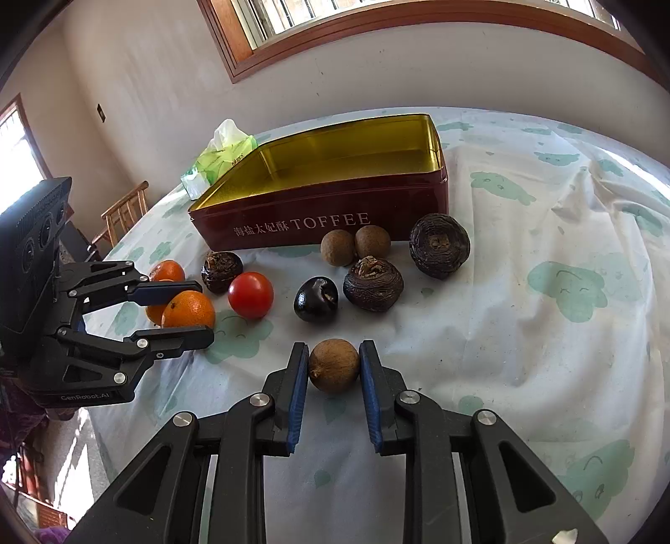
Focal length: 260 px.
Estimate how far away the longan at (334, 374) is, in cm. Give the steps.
Physical span ≈ 2.5 cm
Endpoints: (334, 338), (334, 394)
Span in the image = 394 - 338 = 56 px
Distance from the camera = focal length * physical span / span in the image = 260 * 2.5 / 56 = 11.6 cm
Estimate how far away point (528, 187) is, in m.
0.179
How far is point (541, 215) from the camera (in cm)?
15.0
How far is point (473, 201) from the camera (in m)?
0.182
